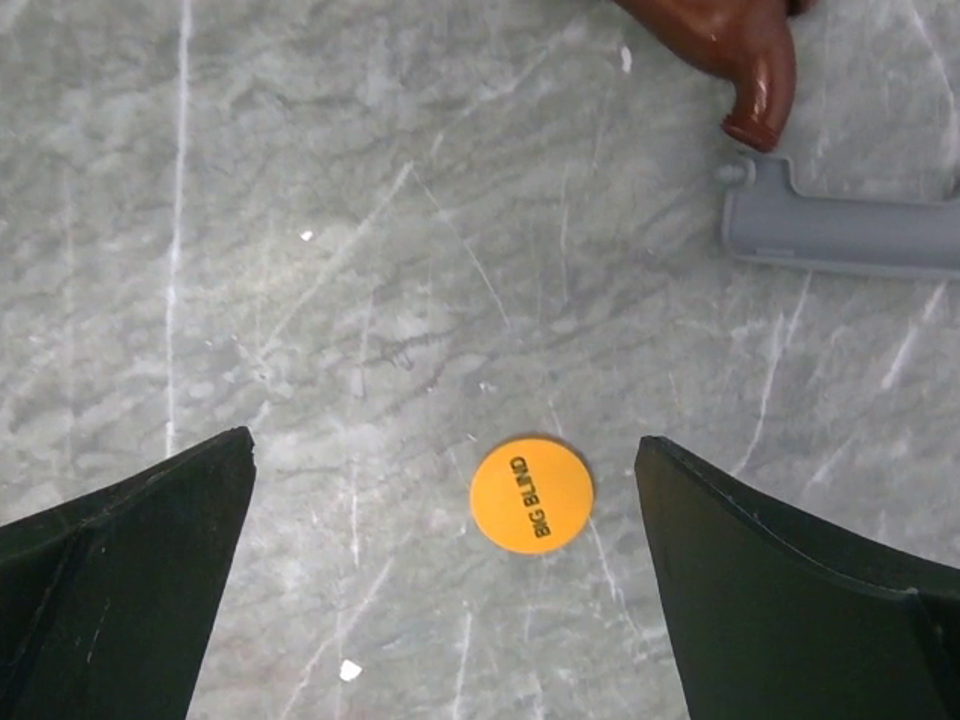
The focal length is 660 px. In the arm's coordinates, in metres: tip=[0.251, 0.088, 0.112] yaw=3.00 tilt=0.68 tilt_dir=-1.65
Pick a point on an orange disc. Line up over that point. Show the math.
Orange disc: pixel (530, 495)
Spot straight below the gripper: (468, 360)
Offset right in the picture ≈ 0.024 m
Offset up in the picture ≈ -0.053 m
Picture right, in the arm's axes = (cos(yaw), sin(yaw)) = (cos(3.00), sin(3.00)) = (-0.990, 0.141)
Picture up, in the arm's axes = (-sin(yaw), cos(yaw)) = (-0.141, -0.990)
Move = offset right × picture right + offset up × picture up = 0.024 × (-0.990, 0.141) + (-0.053) × (-0.141, -0.990) = (-0.016, 0.056) m
New position = tip + move = (0.251, 0.088) + (-0.016, 0.056) = (0.235, 0.144) m
Length of the move = √((-0.016)² + 0.056²) = 0.058 m
Lined up to begin with (within 0.02 m)? 0.058 ≥ 0.02, so no
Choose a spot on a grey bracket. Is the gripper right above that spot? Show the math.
Grey bracket: pixel (875, 230)
Spot straight below the gripper: (468, 360)
Offset right in the picture ≈ 0.146 m
Offset up in the picture ≈ 0.048 m
Picture right, in the arm's axes = (cos(yaw), sin(yaw)) = (cos(3.00), sin(3.00)) = (-0.990, 0.141)
Picture up, in the arm's axes = (-sin(yaw), cos(yaw)) = (-0.141, -0.990)
Move = offset right × picture right + offset up × picture up = 0.146 × (-0.990, 0.141) + 0.048 × (-0.141, -0.990) = (-0.151, -0.027) m
New position = tip + move = (0.251, 0.088) + (-0.151, -0.027) = (0.100, 0.061) m
Length of the move = √((-0.151)² + (-0.027)²) = 0.153 m
Lined up (within 0.02 m)? 0.153 ≥ 0.02, so no
